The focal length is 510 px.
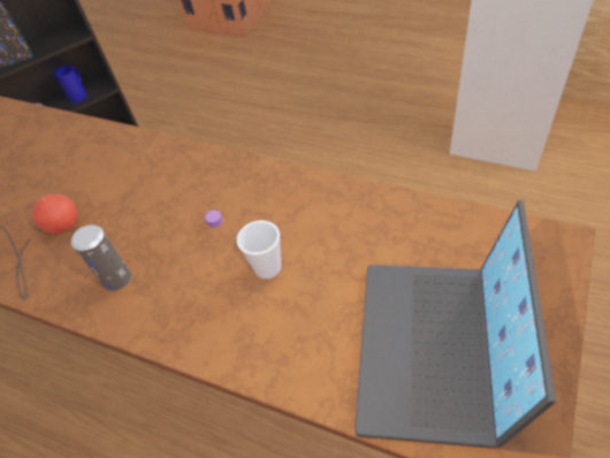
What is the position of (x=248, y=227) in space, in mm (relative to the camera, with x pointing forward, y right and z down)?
(903, -100, -3)

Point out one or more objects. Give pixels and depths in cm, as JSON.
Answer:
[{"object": "laptop", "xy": [455, 349], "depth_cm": 79.2}, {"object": "can", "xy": [101, 257], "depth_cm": 88.4}, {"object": "cup", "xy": [260, 242], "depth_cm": 93.7}]

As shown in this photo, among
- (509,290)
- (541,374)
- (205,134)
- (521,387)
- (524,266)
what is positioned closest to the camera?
(541,374)

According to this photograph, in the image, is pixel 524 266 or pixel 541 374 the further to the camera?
pixel 524 266

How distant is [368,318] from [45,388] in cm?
144.6

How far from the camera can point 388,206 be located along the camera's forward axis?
3.317 feet

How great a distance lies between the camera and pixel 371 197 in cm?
103.2

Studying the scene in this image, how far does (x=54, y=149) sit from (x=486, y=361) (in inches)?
42.01

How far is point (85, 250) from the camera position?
0.859 meters

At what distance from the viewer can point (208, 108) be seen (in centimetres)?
270.5

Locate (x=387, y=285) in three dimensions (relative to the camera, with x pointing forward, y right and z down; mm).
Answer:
(882, 144, 99)

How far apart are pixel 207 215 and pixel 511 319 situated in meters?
0.603

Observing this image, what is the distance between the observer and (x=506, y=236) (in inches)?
30.06

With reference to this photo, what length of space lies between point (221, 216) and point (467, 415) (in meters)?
0.588

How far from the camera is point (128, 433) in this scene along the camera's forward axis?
5.469ft

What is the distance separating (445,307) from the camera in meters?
0.841

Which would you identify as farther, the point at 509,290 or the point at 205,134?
the point at 205,134

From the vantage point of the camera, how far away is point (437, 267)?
893mm
